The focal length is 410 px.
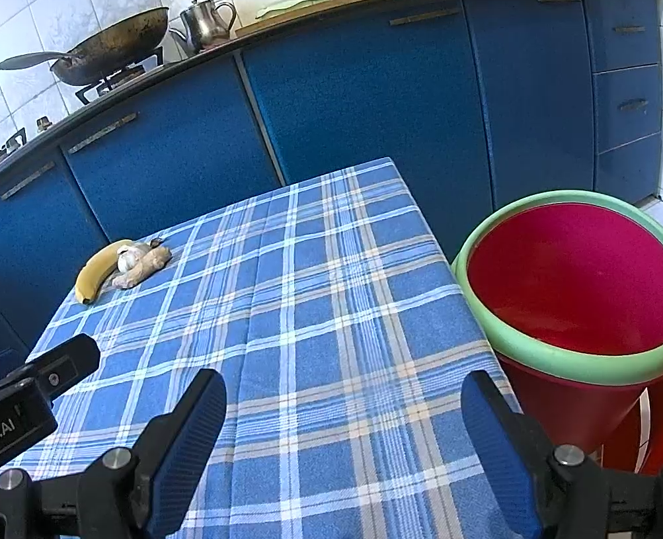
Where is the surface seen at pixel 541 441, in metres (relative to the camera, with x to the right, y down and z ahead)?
(0.049, 0.040, 0.080)

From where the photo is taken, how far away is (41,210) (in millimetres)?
667

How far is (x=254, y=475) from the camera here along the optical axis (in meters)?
0.235

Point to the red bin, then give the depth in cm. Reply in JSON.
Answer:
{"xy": [576, 294], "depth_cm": 45.2}

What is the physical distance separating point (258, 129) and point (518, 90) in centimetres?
58.9

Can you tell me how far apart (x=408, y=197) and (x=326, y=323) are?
212mm

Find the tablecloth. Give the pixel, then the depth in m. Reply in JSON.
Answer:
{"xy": [298, 348], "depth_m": 0.322}

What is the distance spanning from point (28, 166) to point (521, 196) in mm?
1133

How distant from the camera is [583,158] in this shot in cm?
93.8

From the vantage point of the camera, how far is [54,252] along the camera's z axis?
0.717 m

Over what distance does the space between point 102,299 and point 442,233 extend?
74.1cm

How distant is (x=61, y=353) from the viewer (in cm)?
14.7

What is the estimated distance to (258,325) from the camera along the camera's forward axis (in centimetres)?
35.8

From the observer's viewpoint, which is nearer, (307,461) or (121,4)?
(307,461)

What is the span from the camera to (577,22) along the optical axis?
73.0 cm

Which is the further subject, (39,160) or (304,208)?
(39,160)

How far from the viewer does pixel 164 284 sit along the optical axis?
1.582 ft

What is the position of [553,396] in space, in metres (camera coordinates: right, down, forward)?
(0.173, 0.100, 0.273)

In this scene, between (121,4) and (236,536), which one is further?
(121,4)
